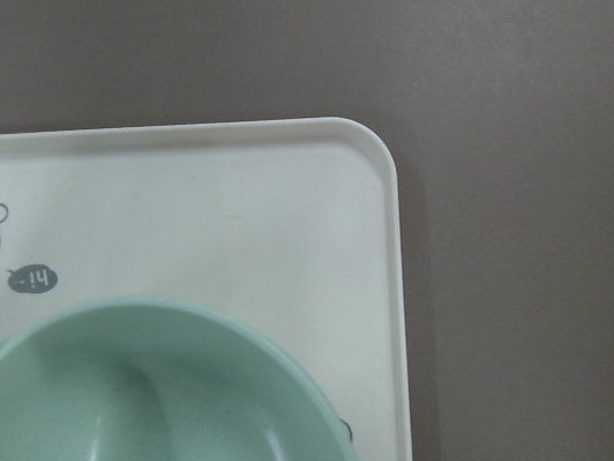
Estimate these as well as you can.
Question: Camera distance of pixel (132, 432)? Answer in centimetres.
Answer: 21.6 centimetres.

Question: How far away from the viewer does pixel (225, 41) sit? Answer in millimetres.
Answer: 302 millimetres.

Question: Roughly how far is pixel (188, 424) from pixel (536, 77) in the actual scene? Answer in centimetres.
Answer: 24.5 centimetres.

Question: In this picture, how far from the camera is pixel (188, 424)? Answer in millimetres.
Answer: 220 millimetres.

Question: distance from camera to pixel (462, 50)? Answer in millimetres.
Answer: 290 millimetres.

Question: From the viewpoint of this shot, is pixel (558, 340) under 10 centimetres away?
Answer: No.

